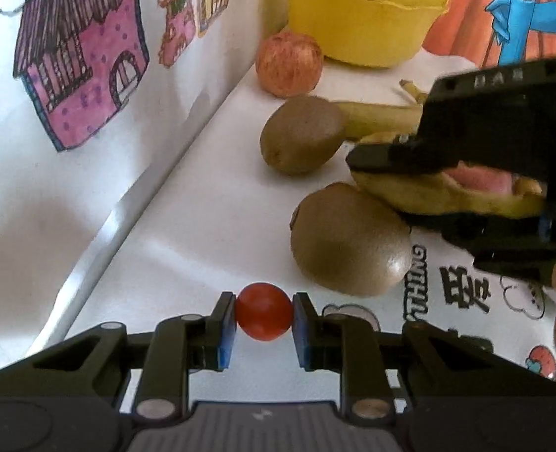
- farther from camera (pixel <115, 189> vs the yellow bowl located at <361, 18>): the yellow bowl located at <361, 18>
- farther from camera (the small apple located at <289, 65> vs the cartoon-printed mat located at <475, 291>): the small apple
- farther from camera (pixel <297, 120> vs the small red cherry tomato located at <264, 318>): pixel <297, 120>
- farther from camera (pixel <189, 128> vs pixel <153, 289>): pixel <189, 128>
- farther from camera (pixel <273, 349> vs pixel <416, 341>): pixel <273, 349>
